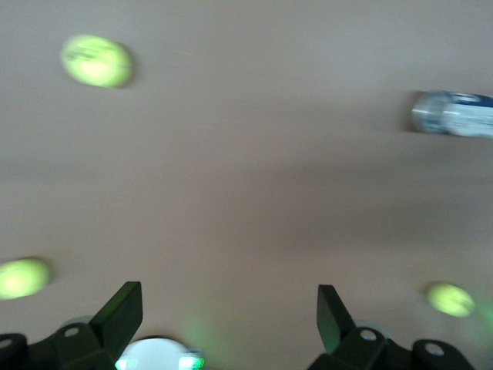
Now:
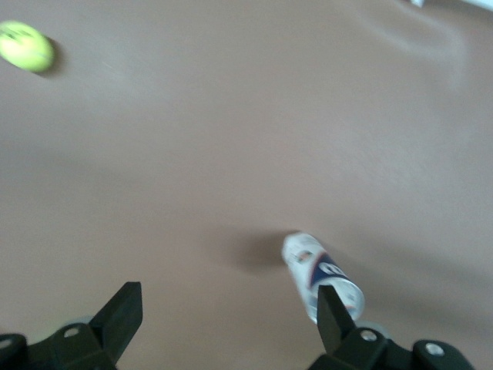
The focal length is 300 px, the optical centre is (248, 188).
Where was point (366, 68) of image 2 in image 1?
out of view
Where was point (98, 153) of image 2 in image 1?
[200, 150]
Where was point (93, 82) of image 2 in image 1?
[176, 77]
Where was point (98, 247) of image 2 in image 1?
[223, 239]
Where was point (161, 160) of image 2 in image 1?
[265, 139]
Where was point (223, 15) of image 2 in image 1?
out of view
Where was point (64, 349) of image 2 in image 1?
on the gripper
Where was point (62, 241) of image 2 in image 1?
[189, 243]
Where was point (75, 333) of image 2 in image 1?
on the gripper
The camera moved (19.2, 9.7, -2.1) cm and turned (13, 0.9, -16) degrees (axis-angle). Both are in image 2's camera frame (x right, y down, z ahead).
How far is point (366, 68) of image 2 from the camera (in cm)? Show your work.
Match in image 1: out of view, so can't triangulate
Estimated depth ≈ 55.6 cm
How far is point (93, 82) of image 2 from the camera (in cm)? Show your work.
Match in image 1: (176, 77)
Lens distortion: small
Without the rotation = (176, 77) rotated by (-13, -0.9, 16) degrees = (198, 134)
Shift in x = 198 − 93 = 105 px
Pixels from centre = 198 − 248 = -50 px
Depth = (focal length × move right − pixels from centre × move ahead) ÷ shift = (300 × 19.2 − (-50) × (-2.1)) ÷ 105 = (5760 − 105) ÷ 105 = 5655 ÷ 105 = 53.9 cm
